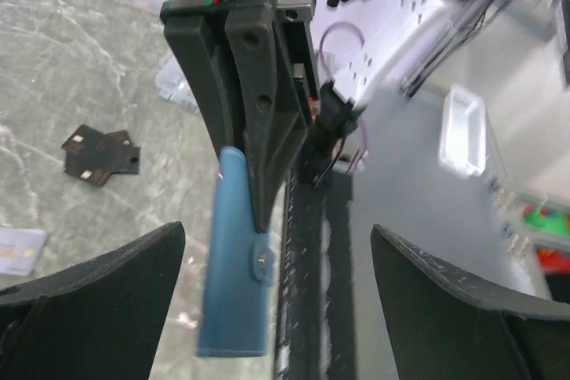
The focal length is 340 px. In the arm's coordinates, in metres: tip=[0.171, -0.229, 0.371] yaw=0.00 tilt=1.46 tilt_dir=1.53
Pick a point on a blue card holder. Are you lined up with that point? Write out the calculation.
Blue card holder: pixel (241, 260)
Where the gripper would land, going straight down: (250, 269)
Gap right in the picture: about -0.006 m
Gap up in the picture: about 0.002 m
Picture right, in the arm's axes = (cos(yaw), sin(yaw)) = (cos(0.00), sin(0.00)) = (1.000, 0.000)
Picture up, in the arm's axes = (-sin(yaw), cos(yaw)) = (0.000, 1.000)
Move = gap right * picture right + gap up * picture up = -0.006 * (1.000, 0.000) + 0.002 * (0.000, 1.000) = (-0.006, 0.002) m
New position = tip + move = (0.171, -0.229) + (-0.006, 0.002) = (0.165, -0.227) m
Distance to move = sqrt((-0.006)^2 + 0.002^2) = 0.006 m
Lined up (within 0.02 m)? 0.006 < 0.02, so yes
